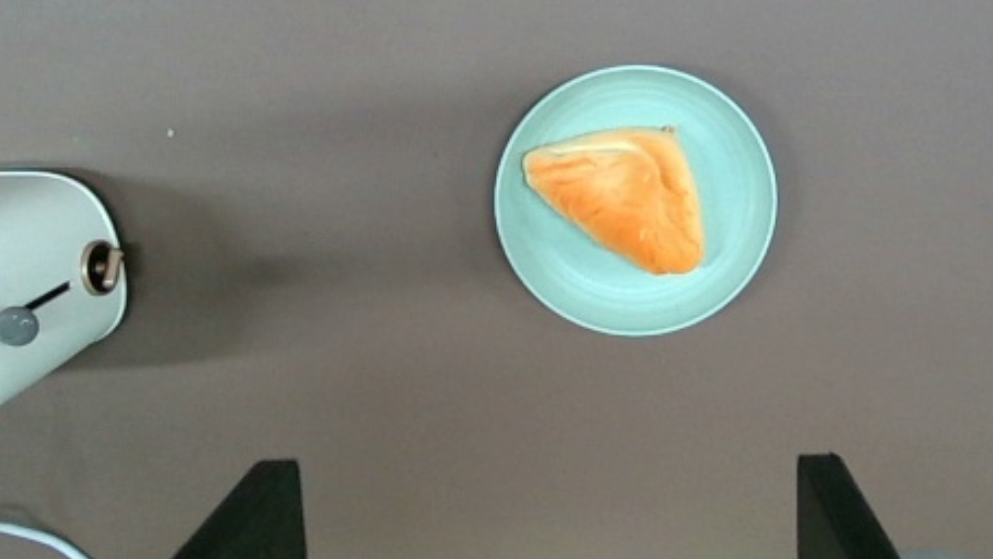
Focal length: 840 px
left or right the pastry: right
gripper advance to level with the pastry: 42 cm
